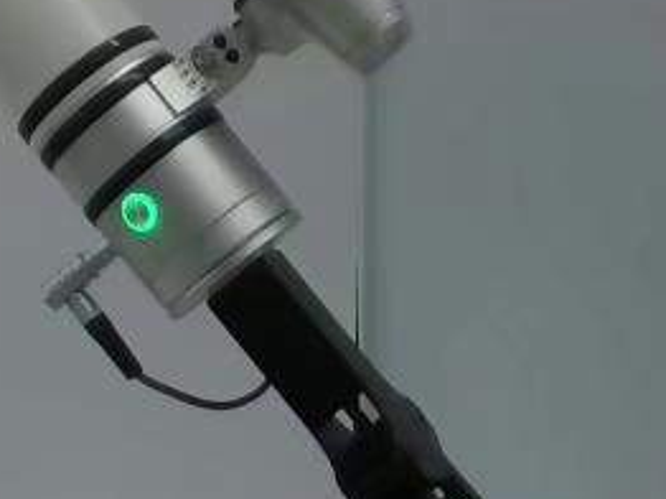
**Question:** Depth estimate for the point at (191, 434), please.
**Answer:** 913 mm

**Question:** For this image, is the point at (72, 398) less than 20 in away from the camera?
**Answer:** no

